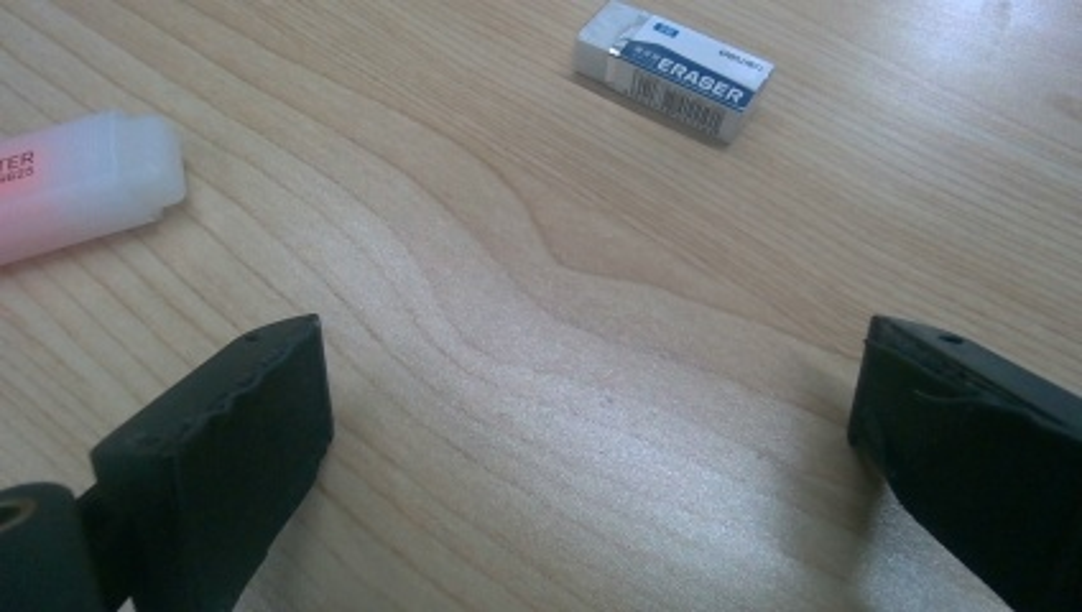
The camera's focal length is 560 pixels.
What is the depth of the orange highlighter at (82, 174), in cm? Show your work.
Real size ≈ 2.4 cm
Endpoints: (69, 123), (99, 236)
Size in pixels = √((99 − 69)² + (236 − 123)²) = 117 px
Depth = focal length × real size ÷ size in pixels = 560 × 2.4 ÷ 117 = 11.5 cm
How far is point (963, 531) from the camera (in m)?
0.068
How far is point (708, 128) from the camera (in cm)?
12.6
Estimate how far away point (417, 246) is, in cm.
11.5
